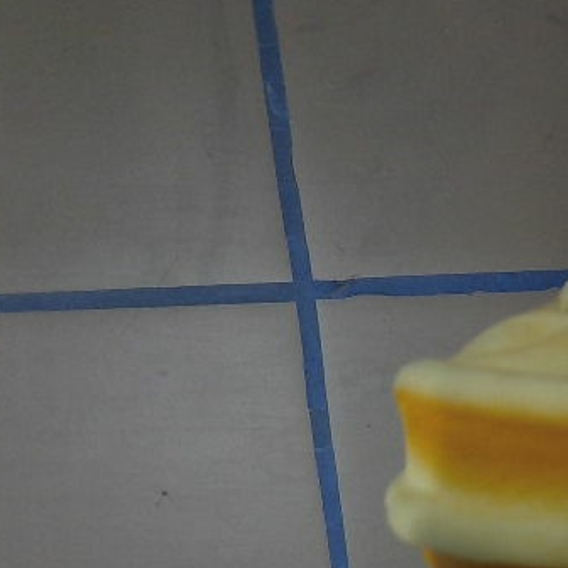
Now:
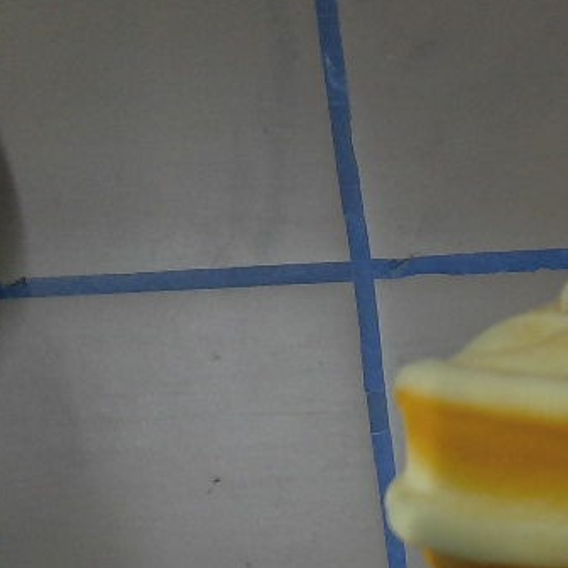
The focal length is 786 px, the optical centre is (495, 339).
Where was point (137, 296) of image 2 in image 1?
[86, 314]
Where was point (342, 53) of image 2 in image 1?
[283, 81]
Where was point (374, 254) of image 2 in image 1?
[316, 275]
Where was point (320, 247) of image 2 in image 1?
[263, 268]
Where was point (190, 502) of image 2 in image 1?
[138, 515]
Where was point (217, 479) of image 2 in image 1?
[165, 492]
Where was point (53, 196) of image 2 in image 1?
[2, 216]
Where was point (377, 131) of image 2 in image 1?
[318, 156]
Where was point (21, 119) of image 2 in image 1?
out of view
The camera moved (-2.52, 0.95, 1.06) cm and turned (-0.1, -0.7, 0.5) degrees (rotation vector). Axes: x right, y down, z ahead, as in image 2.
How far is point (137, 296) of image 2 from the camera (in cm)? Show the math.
Match in image 1: (86, 314)
Lens distortion: small
Without the rotation = (86, 314) rotated by (0.1, 0.7, -0.5) degrees = (98, 316)
Parallax in x = 98 - 137 = -39 px
Pixels from centre = 98 - 495 = -397 px
Depth = (focal length · move right - pixels from centre · move ahead) / parallax = (786 · (-2.52) - (-397) · 1.06) / (-39) = (-1980.72 - (-420.82)) / (-39) = -1559.9 / (-39) = 40.0 cm
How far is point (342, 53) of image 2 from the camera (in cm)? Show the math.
Match in image 1: (283, 81)
Lens distortion: small
Without the rotation = (283, 81) rotated by (0.1, 0.7, -0.5) degrees = (291, 82)
Parallax in x = 291 - 342 = -51 px
Pixels from centre = 291 - 495 = -204 px
Depth = (focal length · move right - pixels from centre · move ahead) / parallax = (786 · (-2.52) - (-204) · 1.06) / (-51) = (-1980.72 - (-216.24)) / (-51) = -1764.48 / (-51) = 34.6 cm
